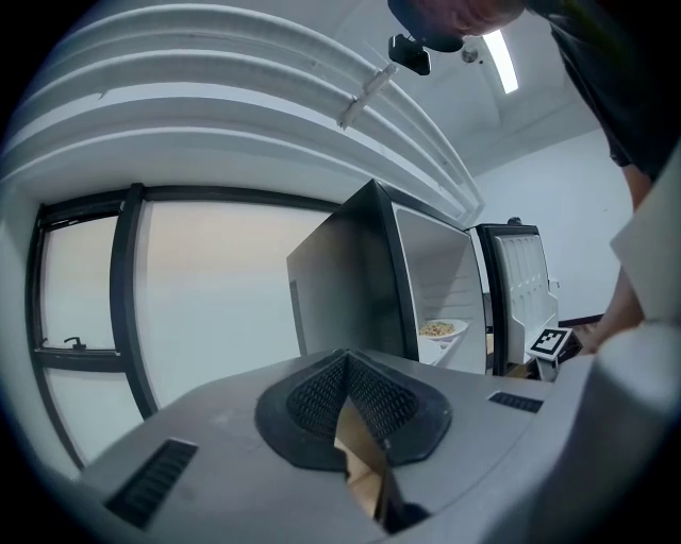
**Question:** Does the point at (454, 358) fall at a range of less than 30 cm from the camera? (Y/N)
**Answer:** N

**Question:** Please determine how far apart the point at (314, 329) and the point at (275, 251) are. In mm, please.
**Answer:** 717 mm or so.

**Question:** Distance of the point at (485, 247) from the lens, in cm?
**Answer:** I'd say 35.4 cm.

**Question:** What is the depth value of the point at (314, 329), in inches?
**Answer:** About 12.1 in.

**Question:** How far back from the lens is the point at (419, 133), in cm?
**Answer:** It's roughly 79.6 cm from the lens.

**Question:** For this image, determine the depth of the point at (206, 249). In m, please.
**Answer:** Around 0.684 m.

